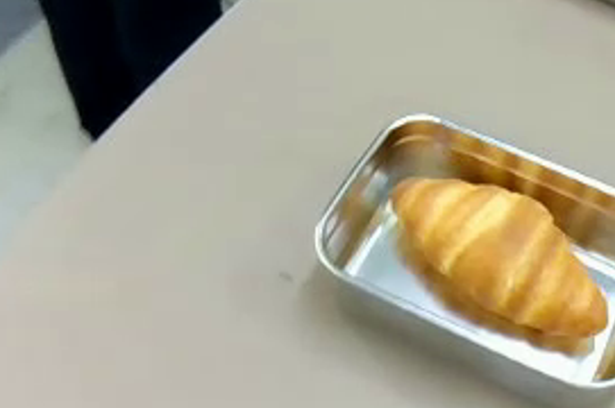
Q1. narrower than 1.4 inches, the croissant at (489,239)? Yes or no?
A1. No.

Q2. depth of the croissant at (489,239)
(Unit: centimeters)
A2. About 45.9 centimeters.

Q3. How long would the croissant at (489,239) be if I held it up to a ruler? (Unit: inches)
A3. About 5.6 inches.

